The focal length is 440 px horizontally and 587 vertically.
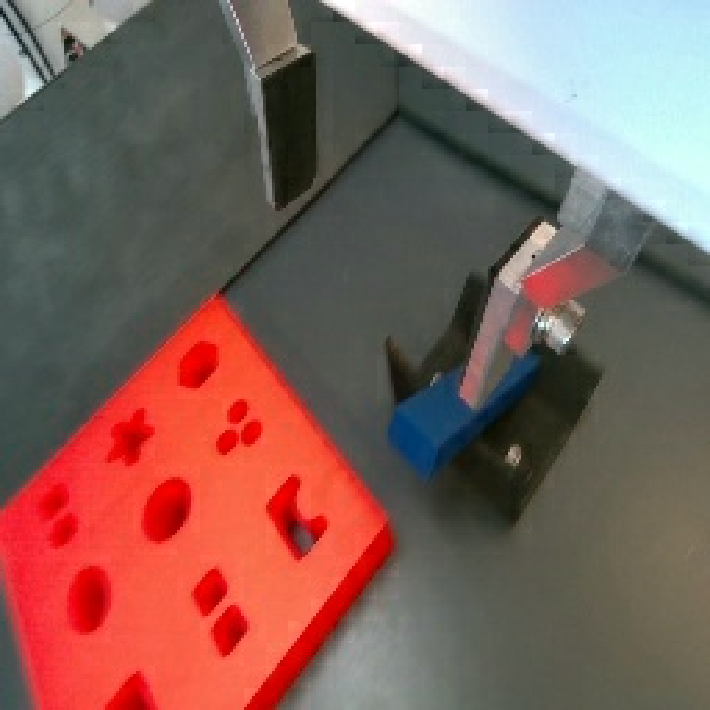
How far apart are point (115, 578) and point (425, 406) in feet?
0.79

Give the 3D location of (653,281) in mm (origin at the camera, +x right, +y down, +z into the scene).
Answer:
(271, -51, 380)

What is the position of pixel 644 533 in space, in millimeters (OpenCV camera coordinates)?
(209, 93, 302)

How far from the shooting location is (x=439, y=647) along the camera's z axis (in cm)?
29.9

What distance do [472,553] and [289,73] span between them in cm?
28.2

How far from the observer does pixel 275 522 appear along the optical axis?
0.31 metres

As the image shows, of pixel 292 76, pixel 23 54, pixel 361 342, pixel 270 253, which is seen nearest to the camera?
pixel 292 76

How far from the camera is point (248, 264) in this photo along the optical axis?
1.568 feet

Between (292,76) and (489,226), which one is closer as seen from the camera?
(292,76)

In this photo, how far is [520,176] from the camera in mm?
445

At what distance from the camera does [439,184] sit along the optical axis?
0.48 meters

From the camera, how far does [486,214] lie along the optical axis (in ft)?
1.47

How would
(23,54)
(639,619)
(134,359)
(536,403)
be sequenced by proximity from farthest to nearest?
(23,54)
(134,359)
(536,403)
(639,619)

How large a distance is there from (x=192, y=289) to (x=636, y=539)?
0.42 metres

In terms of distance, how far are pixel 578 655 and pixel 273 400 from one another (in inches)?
9.87

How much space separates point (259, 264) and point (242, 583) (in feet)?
0.89

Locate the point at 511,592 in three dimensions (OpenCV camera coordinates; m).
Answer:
(0.116, 0.124, 0.304)

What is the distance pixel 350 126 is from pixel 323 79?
50 millimetres

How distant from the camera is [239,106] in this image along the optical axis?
0.46 m

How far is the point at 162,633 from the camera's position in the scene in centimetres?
28.9

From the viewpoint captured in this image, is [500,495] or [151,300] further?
[151,300]

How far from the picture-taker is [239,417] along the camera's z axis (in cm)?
35.8
